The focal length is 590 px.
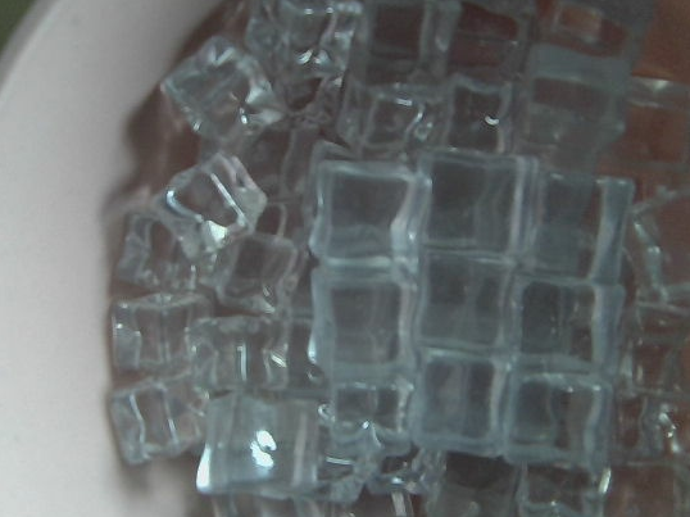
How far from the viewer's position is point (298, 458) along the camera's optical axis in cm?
14.3

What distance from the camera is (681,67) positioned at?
0.151 m

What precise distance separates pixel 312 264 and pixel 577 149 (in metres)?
0.070

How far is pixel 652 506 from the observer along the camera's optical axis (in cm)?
16.3

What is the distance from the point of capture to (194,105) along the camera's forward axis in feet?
0.443

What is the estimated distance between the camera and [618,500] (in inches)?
6.39

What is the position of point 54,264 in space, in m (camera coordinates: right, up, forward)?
(-0.061, -0.001, 0.122)

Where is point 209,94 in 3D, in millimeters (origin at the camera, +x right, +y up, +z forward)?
(-31, 38, 135)

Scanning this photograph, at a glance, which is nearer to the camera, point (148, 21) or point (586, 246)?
point (148, 21)

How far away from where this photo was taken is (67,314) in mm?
130

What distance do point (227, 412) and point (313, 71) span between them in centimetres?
8.4

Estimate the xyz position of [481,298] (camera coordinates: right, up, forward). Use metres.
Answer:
(0.033, -0.009, 0.143)

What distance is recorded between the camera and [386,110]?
0.140 m

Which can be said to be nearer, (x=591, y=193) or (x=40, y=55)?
(x=40, y=55)

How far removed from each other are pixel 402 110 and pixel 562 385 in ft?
0.254

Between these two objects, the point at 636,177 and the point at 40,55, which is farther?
the point at 636,177

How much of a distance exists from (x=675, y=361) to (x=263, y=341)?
10.7 cm

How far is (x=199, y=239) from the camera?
138mm

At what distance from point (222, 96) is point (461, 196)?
0.060m

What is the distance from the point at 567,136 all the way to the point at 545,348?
0.052 meters

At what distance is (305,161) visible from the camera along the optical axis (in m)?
0.143
